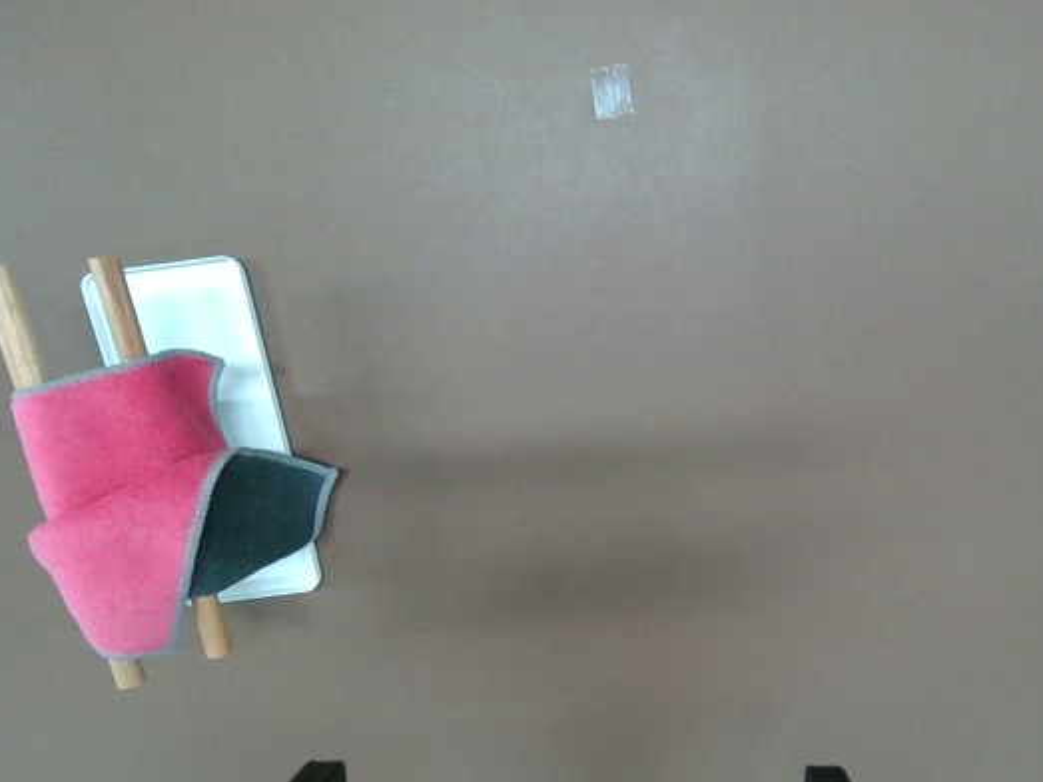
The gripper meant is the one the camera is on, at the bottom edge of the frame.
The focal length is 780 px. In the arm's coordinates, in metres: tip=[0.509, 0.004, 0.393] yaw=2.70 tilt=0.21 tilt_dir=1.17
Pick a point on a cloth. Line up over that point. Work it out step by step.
Cloth: at (164, 517)
Where the gripper would land: (607, 407)
Error right in the picture ≈ -0.247 m
Error up in the picture ≈ -0.032 m
Picture right, in the arm's axes = (cos(yaw), sin(yaw)) = (cos(2.70), sin(2.70)) = (-0.904, 0.427)
Picture up, in the arm's axes = (-sin(yaw), cos(yaw)) = (-0.427, -0.904)
Move = error right * picture right + error up * picture up = -0.247 * (-0.904, 0.427) + (-0.032) * (-0.427, -0.904) = (0.237, -0.077) m
New position = tip + move = (0.509, 0.004) + (0.237, -0.077) = (0.746, -0.073) m
Length of the move = sqrt(0.237^2 + (-0.077)^2) = 0.249 m
Lined up before the move (within 0.02 m)? 0.249 >= 0.02, so no
